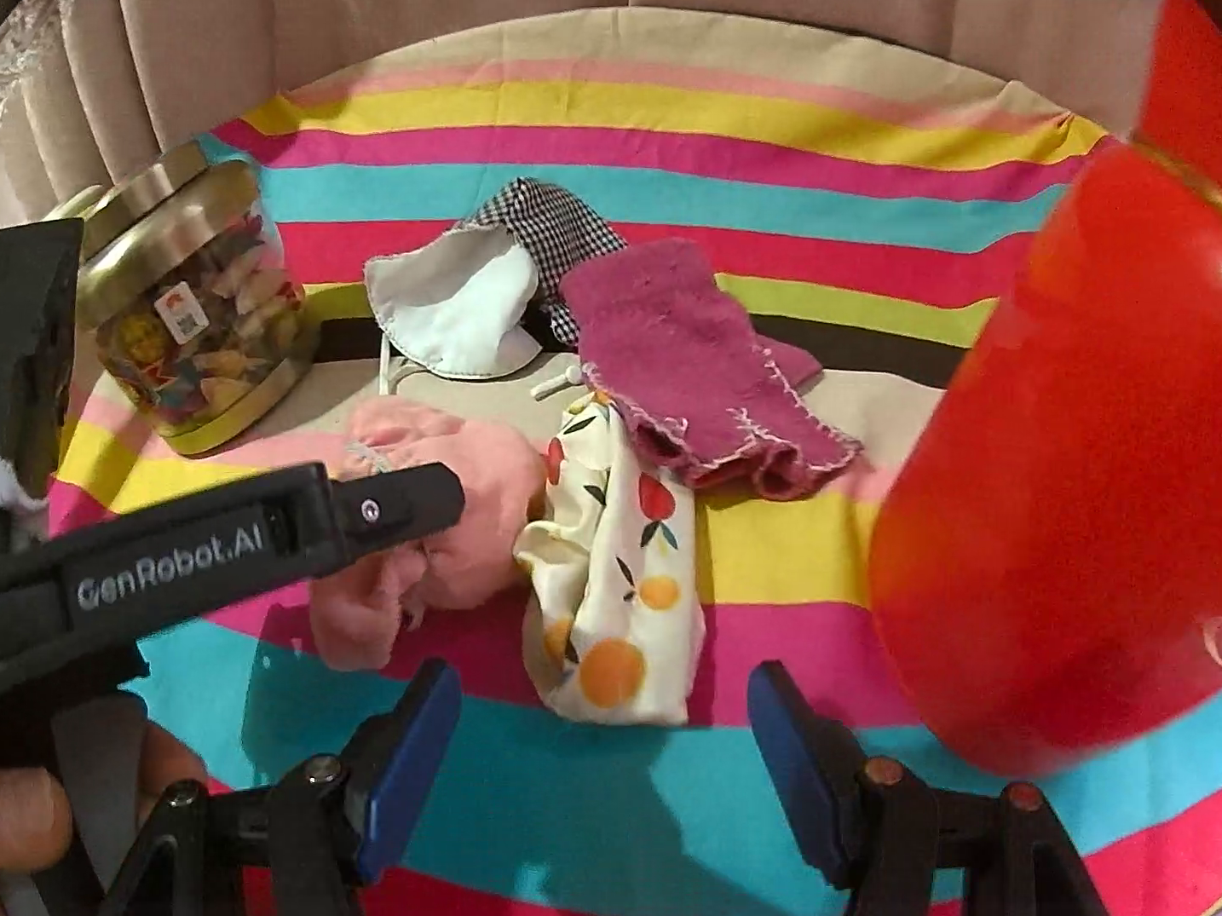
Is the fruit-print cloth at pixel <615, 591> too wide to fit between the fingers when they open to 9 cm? No.
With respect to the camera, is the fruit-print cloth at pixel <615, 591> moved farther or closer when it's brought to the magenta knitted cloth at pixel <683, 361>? Farther.
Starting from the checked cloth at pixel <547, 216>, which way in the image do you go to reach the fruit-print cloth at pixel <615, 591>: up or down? Down.
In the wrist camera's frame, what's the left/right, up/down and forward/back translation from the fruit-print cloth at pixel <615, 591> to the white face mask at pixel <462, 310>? Left by 8 cm / up by 13 cm / forward by 9 cm.
